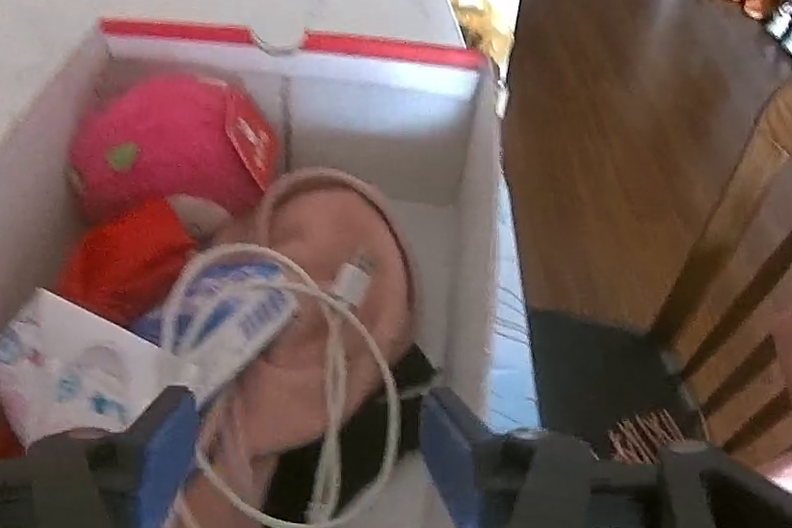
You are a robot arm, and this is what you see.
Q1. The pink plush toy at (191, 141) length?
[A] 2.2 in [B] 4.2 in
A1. B

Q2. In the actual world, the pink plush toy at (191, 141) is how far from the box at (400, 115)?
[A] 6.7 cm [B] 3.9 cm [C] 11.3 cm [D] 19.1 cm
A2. C

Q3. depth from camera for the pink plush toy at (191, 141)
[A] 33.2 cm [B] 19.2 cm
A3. A

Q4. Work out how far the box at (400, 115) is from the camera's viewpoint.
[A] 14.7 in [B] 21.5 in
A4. A

